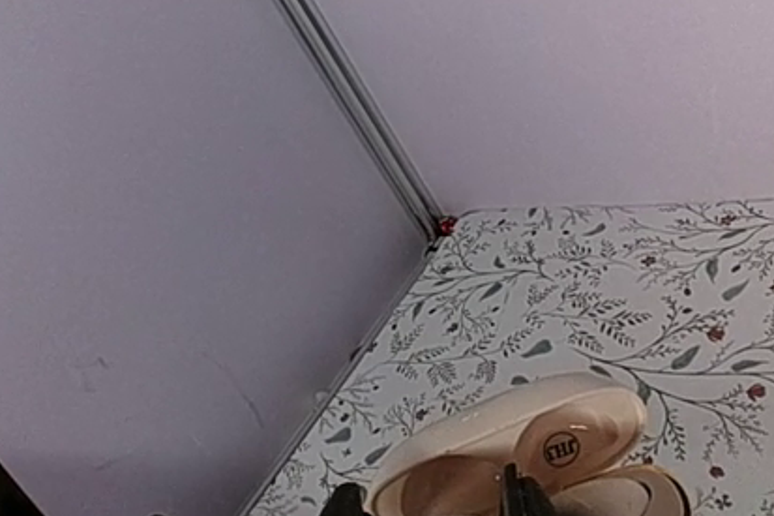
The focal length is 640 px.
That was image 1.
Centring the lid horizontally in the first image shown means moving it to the left.
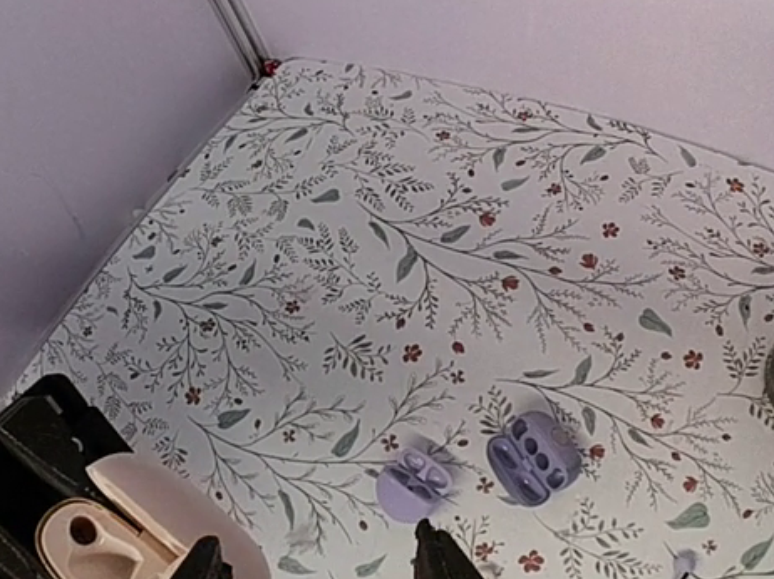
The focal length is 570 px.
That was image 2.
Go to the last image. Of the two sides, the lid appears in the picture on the left.
